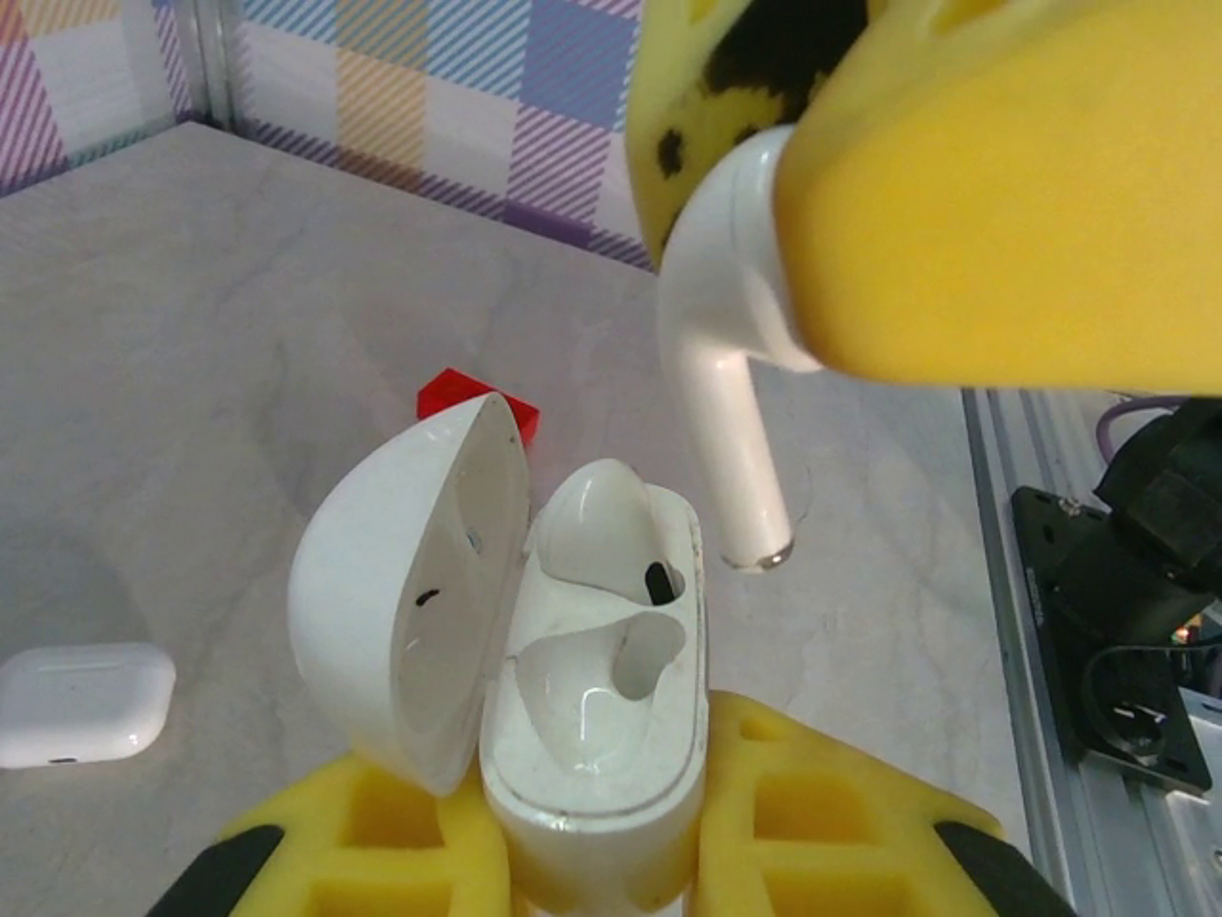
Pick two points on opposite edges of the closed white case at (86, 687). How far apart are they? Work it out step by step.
Real span: about 4.3 cm
Endpoints: (84, 646), (91, 762)
Apparent span = sqrt((91 - 84)^2 + (762 - 646)^2) = 116 px
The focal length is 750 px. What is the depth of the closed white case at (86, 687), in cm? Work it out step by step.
Depth = focal length * real span / apparent span = 750 * 4.3 / 116 = 27.8 cm
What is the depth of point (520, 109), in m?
0.660
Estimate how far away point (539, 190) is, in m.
0.702
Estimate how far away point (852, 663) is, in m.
0.378
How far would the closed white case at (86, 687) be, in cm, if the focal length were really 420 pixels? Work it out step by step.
Depth = focal length * real span / apparent span = 420 * 4.3 / 116 = 15.6 cm
